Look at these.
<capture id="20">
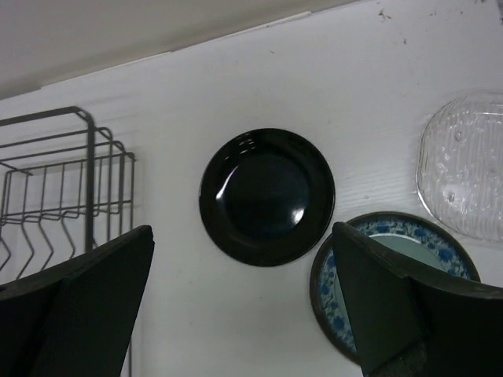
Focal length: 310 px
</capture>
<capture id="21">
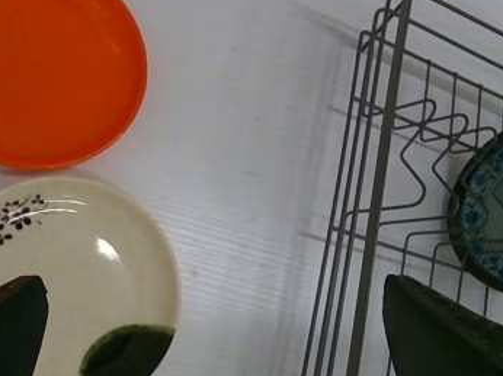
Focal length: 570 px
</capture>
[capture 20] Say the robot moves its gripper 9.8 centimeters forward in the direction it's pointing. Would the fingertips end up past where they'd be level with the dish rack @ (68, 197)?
No.

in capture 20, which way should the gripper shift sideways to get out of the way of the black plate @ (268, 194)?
Left.

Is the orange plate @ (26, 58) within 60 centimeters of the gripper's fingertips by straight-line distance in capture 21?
Yes.

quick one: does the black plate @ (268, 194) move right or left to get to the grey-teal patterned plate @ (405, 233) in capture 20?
Right.

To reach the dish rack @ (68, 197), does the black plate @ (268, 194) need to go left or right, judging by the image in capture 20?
Left.

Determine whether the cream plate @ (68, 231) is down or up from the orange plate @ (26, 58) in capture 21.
Down.

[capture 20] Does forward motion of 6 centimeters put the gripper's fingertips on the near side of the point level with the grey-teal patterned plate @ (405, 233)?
Yes.

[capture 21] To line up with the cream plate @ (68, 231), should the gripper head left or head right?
Left.

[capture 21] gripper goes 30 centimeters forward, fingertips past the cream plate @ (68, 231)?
Yes.

